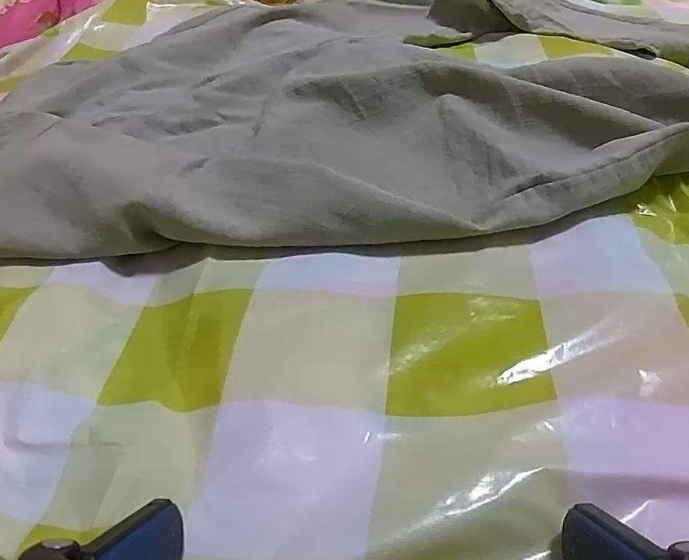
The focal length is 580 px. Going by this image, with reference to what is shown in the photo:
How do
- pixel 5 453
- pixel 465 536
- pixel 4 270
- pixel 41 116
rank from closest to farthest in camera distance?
pixel 465 536, pixel 5 453, pixel 4 270, pixel 41 116

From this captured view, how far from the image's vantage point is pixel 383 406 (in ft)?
0.58

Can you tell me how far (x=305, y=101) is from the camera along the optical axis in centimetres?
29.9

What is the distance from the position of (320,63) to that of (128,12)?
0.35 metres

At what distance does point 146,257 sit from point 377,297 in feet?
0.36

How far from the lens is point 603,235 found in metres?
0.23

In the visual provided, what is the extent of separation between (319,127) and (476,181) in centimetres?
8.6

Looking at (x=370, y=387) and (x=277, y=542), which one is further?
(x=370, y=387)

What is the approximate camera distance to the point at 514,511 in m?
0.14

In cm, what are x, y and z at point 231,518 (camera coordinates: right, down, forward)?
(-3.3, 6.7, 15.1)

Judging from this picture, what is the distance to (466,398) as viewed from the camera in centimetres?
17.7

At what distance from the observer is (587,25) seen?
1.529 feet

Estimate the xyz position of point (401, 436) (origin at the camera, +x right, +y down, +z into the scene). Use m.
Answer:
(0.017, 0.047, 0.168)

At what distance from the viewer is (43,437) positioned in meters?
0.18

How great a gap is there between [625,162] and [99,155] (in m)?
0.26

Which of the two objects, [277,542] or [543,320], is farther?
[543,320]

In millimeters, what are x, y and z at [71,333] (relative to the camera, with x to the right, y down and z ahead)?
(-110, 19, 215)

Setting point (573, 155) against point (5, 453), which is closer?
point (5, 453)

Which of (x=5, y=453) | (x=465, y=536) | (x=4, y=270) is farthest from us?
(x=4, y=270)

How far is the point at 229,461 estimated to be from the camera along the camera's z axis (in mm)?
167

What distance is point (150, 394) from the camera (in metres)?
0.19

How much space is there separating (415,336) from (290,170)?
97 millimetres

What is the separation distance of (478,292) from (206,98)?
22.1cm
